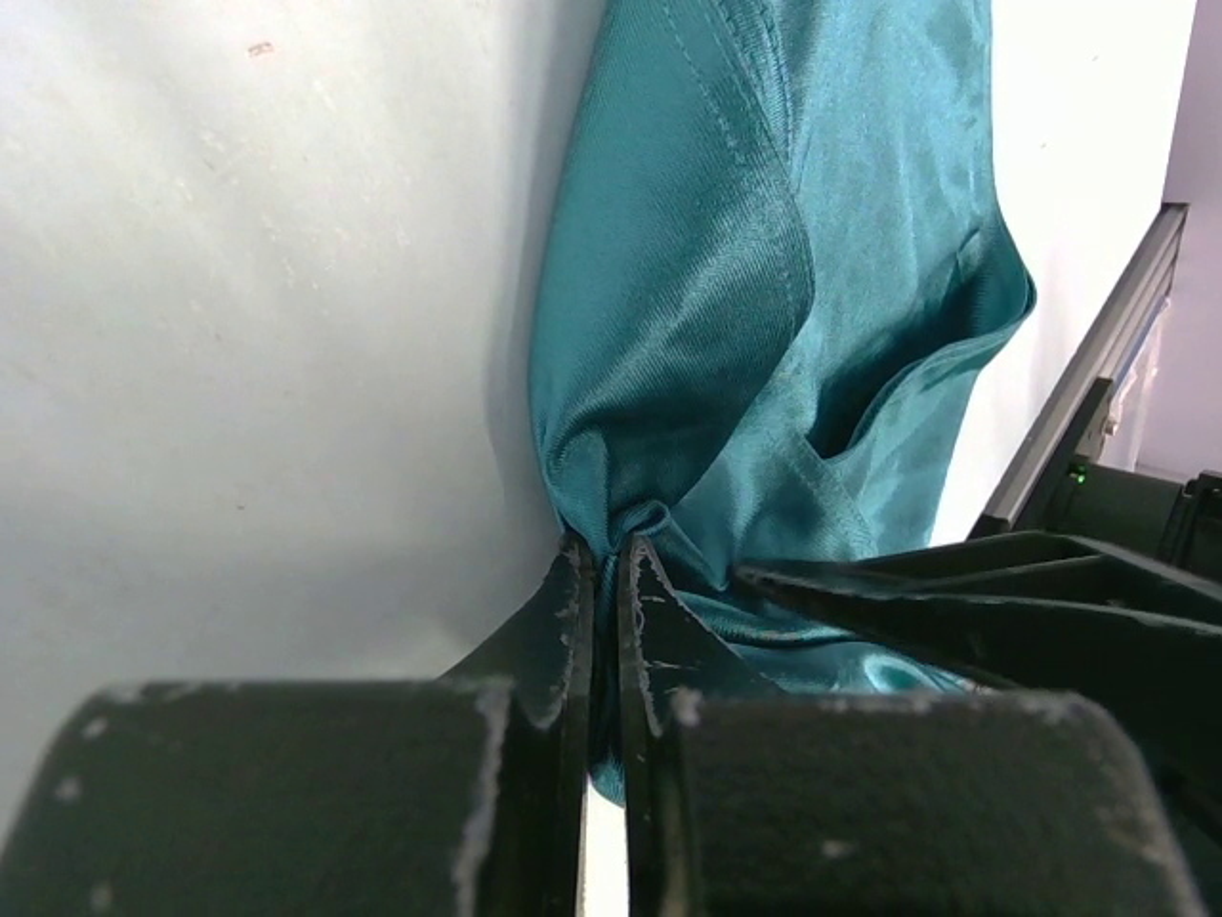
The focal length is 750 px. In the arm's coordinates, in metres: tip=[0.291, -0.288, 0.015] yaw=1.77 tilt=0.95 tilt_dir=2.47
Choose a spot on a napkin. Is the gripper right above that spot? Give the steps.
Napkin: pixel (764, 287)
Spot straight below the gripper: (570, 537)
Error right in the picture ~ 0.040 m
Error up in the picture ~ 0.049 m
Picture right, in the arm's axes = (cos(yaw), sin(yaw)) = (cos(1.77), sin(1.77)) = (-0.198, 0.980)
Picture up, in the arm's axes = (-sin(yaw), cos(yaw)) = (-0.980, -0.198)
Move = error right * picture right + error up * picture up = 0.040 * (-0.198, 0.980) + 0.049 * (-0.980, -0.198) = (-0.056, 0.029) m
Target = tip + move = (0.291, -0.288) + (-0.056, 0.029) = (0.235, -0.259) m
Distance to move = sqrt((-0.056)**2 + 0.029**2) = 0.063 m
Lined up (within 0.02 m)? 0.063 >= 0.02, so no
